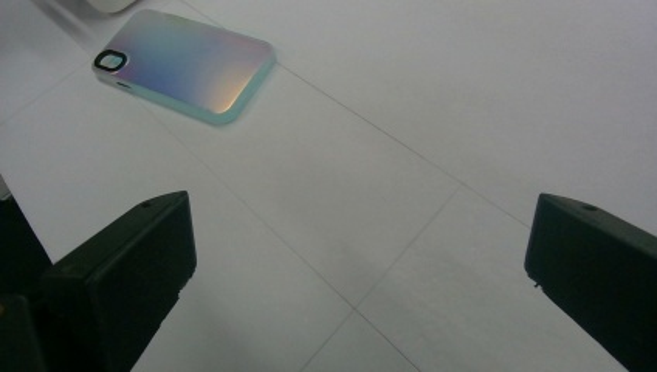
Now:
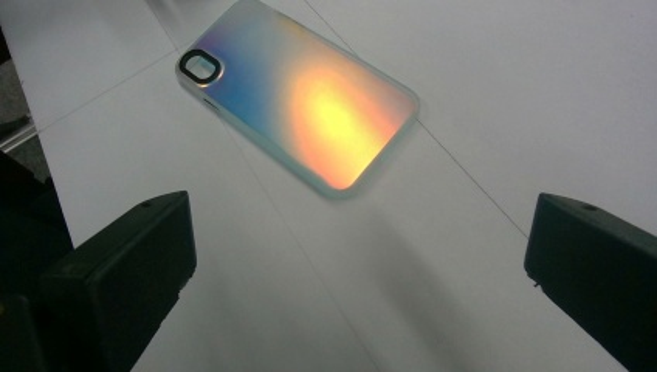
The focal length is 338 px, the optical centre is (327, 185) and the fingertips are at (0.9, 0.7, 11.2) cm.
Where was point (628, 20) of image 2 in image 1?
out of view
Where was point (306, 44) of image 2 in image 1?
[188, 28]
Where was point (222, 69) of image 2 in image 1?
[128, 58]
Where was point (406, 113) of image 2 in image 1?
[265, 56]
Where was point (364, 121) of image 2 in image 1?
[234, 67]
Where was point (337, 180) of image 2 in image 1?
[217, 107]
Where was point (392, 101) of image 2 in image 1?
[253, 51]
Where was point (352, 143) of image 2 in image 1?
[227, 82]
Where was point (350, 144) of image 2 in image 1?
[226, 83]
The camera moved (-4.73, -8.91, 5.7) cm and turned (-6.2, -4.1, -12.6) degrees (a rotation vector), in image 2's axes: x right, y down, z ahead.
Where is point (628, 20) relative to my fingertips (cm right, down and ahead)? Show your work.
Match in image 1: out of view, so can't triangulate
Estimated depth ≈ 19.4 cm
Right of the camera = (x - centre x) × depth / focal length = (628 - 327) × 19.4 / 338 = 17.3 cm
Down from the camera = (y - centre y) × depth / focal length = (20 - 185) × 19.4 / 338 = -9.5 cm
From the fingertips = (right, down, depth) - fingertips = (17.3, -9.5, 19.4) - (0.9, 0.7, 11.2) = (16.4, -10.2, 8.2) cm
Between the fingers? no
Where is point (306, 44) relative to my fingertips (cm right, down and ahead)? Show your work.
Match in image 1: (188, 28)
Lens distortion: small
With the camera's turn undone = (188, 28) rotated by (6.2, 4.1, 12.6) degrees = (250, -40)
Parallax in y = -40 - 44 = -84 px
Pixels from centre = -40 - 185 = -225 px
Depth = (focal length × move down - pixels from centre × move ahead) / parallax = (338 × (-8.91) - (-225) × 5.7) / (-84) = (-3011.58 - (-1282.5)) / (-84) = -1729.08 / (-84) = 20.6 cm
Right of the camera = (x - centre x) × depth / focal length = (306 - 327) × 20.6 / 338 = -1.3 cm
Down from the camera = (y - centre y) × depth / focal length = (44 - 185) × 20.6 / 338 = -8.6 cm
From the fingertips = (right, down, depth) - fingertips = (-1.3, -8.6, 20.6) - (0.9, 0.7, 11.2) = (-2.2, -9.3, 9.4) cm
Between the fingers? no
